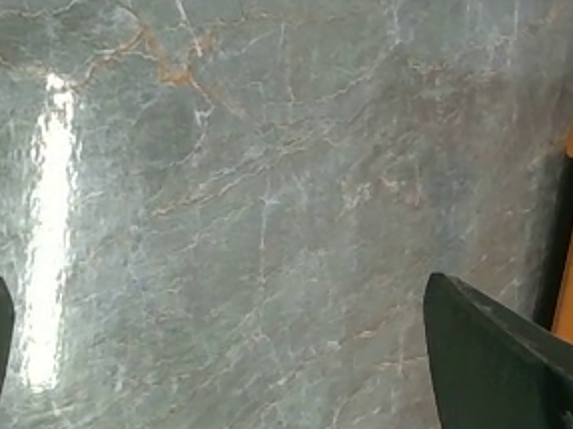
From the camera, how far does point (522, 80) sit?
0.539 m

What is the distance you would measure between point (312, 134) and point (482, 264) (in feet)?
0.768

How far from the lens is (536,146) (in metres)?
0.583

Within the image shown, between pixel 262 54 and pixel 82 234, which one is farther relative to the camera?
pixel 262 54

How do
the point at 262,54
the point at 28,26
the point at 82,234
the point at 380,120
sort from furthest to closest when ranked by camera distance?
the point at 380,120, the point at 262,54, the point at 82,234, the point at 28,26

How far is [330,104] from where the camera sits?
372 mm

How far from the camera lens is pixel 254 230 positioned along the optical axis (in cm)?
34.7

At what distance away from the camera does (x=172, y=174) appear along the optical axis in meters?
0.300

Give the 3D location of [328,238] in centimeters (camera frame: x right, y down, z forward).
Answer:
(2.0, 1.2, 39.4)

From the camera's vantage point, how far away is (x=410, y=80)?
0.424 metres

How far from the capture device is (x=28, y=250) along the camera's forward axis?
10.05 inches

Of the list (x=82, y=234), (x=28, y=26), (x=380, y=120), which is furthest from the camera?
(x=380, y=120)

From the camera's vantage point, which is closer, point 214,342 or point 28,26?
point 28,26

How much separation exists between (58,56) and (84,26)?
0.046 ft

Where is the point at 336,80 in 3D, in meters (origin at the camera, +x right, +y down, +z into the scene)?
(0.023, -0.063, 0.372)

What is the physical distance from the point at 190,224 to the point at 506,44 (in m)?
0.288

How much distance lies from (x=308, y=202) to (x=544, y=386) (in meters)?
0.280

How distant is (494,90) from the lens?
50.8 centimetres

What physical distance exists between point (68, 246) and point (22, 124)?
0.048 meters

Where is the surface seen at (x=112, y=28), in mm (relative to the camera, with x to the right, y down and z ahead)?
(-60, -64, 263)

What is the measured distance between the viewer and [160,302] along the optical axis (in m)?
0.310

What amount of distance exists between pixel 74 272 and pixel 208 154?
74mm
